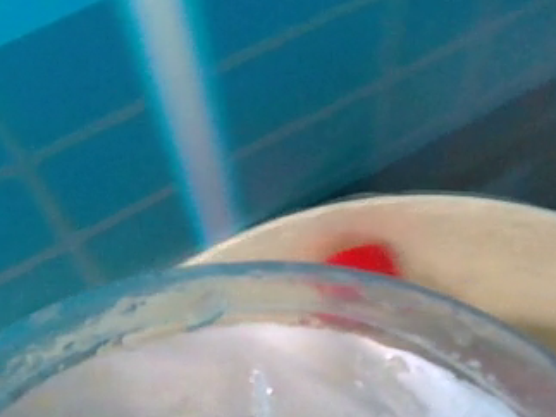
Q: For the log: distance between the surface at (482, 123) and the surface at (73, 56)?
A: ~17.1 cm.
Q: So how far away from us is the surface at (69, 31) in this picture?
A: ~14.0 cm.
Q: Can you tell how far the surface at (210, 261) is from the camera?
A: ~22.4 cm.
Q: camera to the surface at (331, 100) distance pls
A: ~20.4 cm.
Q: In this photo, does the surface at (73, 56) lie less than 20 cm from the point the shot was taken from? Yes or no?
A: Yes.
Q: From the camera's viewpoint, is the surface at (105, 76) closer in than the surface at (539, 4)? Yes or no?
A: Yes.
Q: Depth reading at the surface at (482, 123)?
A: ~26.4 cm.
